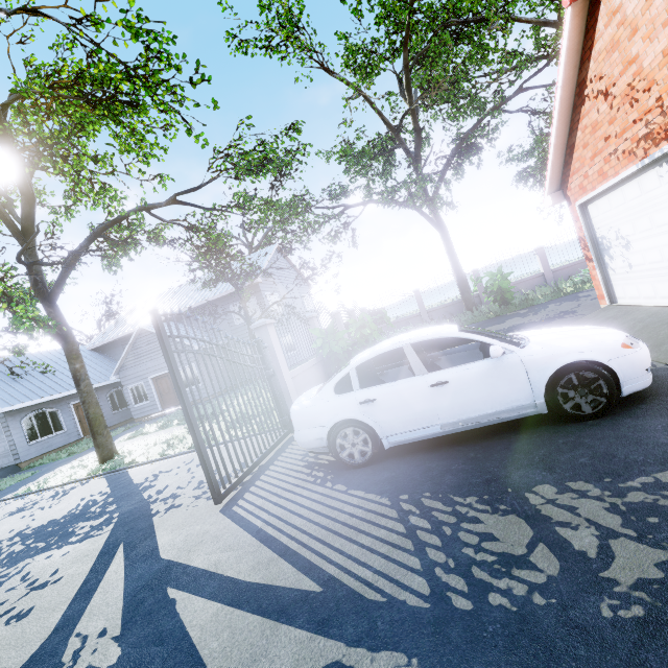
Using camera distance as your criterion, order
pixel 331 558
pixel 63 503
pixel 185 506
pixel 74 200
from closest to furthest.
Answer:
pixel 331 558 < pixel 185 506 < pixel 63 503 < pixel 74 200

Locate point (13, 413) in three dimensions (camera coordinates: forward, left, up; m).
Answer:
(17.44, 16.76, -4.17)

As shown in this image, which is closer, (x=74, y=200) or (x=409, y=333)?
(x=409, y=333)

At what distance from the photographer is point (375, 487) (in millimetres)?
3836

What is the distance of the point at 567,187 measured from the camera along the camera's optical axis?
26.6ft

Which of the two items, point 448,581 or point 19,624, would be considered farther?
point 19,624

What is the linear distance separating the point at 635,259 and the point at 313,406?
23.4ft

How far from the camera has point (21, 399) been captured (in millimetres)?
17766

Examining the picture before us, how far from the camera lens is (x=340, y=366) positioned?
420 inches

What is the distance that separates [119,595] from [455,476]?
12.1 feet

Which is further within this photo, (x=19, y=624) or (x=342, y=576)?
(x=19, y=624)

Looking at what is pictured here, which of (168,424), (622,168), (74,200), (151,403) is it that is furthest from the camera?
(151,403)

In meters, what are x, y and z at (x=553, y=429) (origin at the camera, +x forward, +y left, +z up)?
(3.80, -2.50, -1.09)

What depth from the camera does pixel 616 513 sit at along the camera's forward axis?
2377 mm

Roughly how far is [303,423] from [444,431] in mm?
1873

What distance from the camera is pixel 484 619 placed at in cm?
194

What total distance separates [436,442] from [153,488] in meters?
5.70

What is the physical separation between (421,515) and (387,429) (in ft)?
4.35

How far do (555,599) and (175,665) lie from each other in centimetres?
254

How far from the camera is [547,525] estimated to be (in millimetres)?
2471

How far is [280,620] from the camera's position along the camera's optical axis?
242 cm

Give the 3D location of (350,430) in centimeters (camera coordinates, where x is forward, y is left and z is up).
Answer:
(445, -22, -128)

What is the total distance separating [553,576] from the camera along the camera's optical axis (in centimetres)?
206
